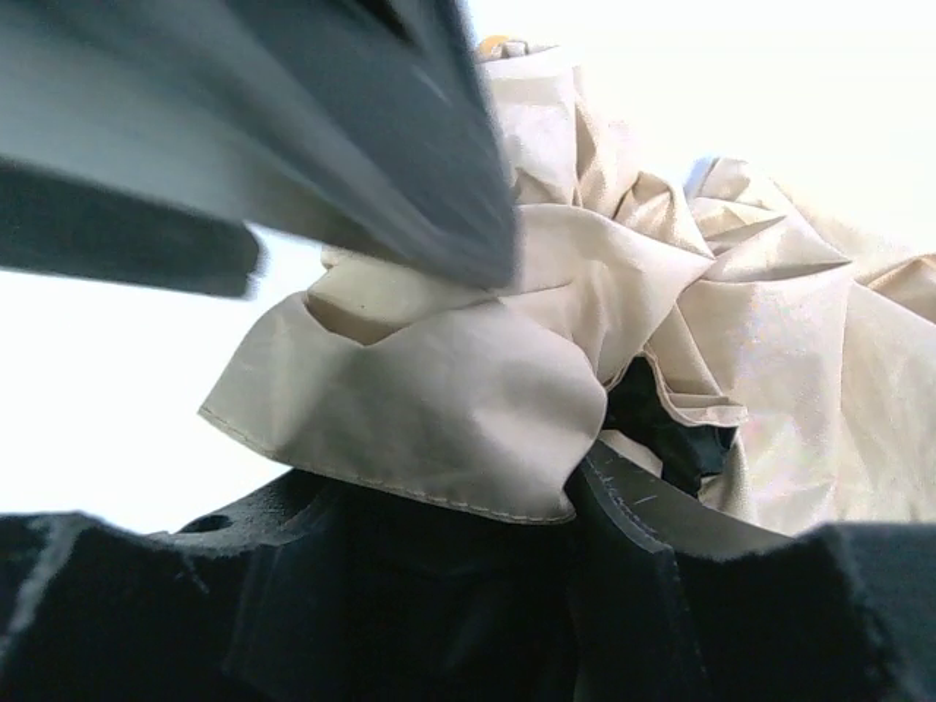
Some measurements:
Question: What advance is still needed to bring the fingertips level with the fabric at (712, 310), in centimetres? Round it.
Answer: roughly 5 centimetres

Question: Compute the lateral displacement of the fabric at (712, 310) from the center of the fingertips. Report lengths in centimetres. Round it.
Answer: right 8 centimetres

